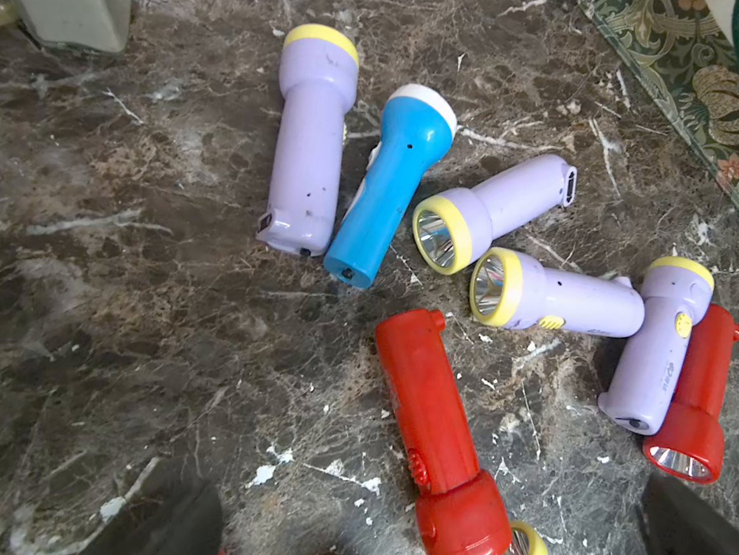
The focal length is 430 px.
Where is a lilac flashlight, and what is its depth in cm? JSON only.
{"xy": [319, 61], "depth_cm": 23.8}
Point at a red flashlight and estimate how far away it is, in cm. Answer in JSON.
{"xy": [459, 508], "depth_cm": 20.8}
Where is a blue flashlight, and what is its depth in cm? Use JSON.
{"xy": [417, 116], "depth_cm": 25.2}
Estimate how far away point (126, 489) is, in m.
0.194
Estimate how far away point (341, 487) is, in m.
0.226
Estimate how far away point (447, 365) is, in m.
0.231
